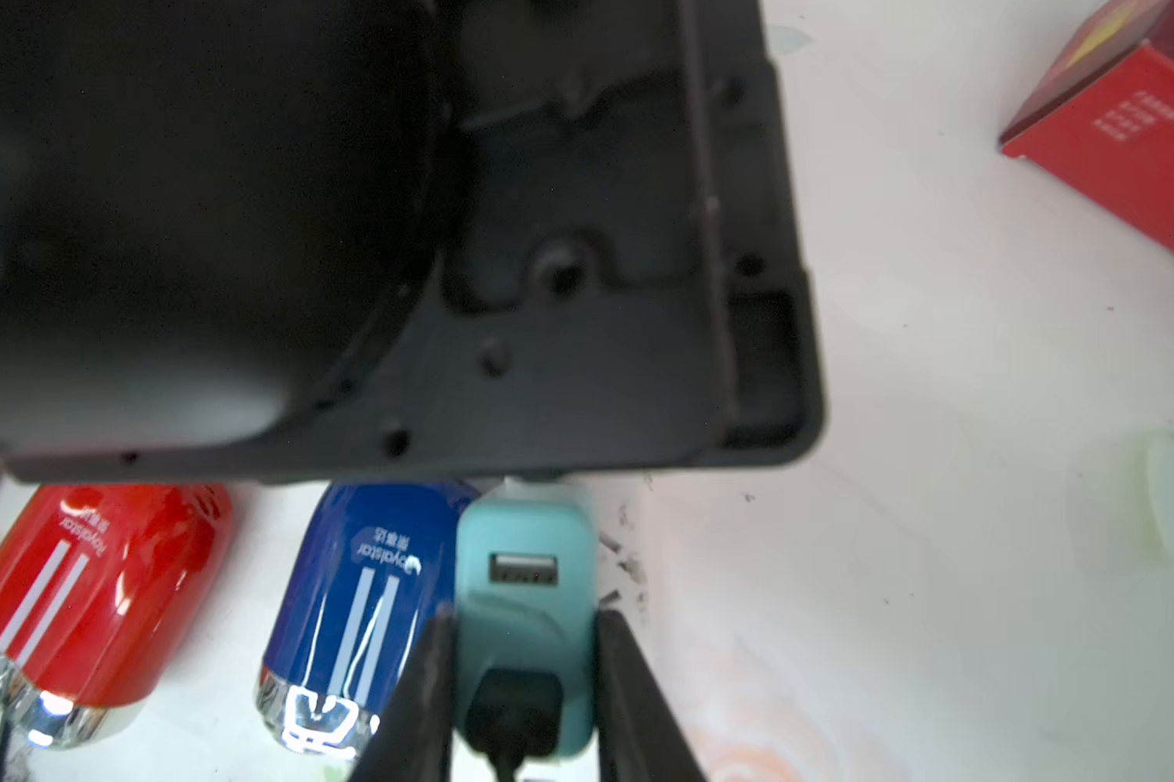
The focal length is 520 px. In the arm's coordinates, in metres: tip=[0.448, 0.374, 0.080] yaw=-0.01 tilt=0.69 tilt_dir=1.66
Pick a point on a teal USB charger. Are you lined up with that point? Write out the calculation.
Teal USB charger: at (528, 535)
Where the gripper would land if it went straight down: (525, 636)
Error right in the image: about 0.002 m
Error up in the image: about 0.018 m
Image right, in the arm's axes = (cos(yaw), sin(yaw)) = (cos(-0.01), sin(-0.01)) = (1.000, -0.010)
Image up, in the arm's axes = (-sin(yaw), cos(yaw)) = (0.010, 1.000)
Move = error right * image right + error up * image up = 0.002 * (1.000, -0.010) + 0.018 * (0.010, 1.000) = (0.002, 0.018) m
Goal = tip + move = (0.448, 0.374) + (0.002, 0.018) = (0.450, 0.392) m
Distance to move = sqrt(0.002^2 + 0.018^2) = 0.018 m
Lined up (within 0.02 m)? 0.018 < 0.02, so yes
